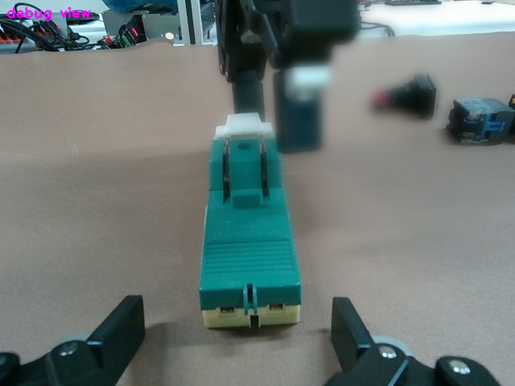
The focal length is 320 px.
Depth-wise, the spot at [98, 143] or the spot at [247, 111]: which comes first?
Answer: The spot at [247, 111].
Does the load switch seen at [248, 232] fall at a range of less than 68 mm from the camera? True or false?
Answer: False.
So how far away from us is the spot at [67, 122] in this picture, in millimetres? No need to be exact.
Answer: 352 mm.
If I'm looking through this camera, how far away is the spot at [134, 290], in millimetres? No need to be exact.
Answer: 168 mm.
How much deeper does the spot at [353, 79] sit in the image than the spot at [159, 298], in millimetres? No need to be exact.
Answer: 291 mm.
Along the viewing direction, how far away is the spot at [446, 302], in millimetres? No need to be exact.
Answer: 157 mm.
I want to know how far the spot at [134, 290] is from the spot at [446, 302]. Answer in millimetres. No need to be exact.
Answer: 157 mm.
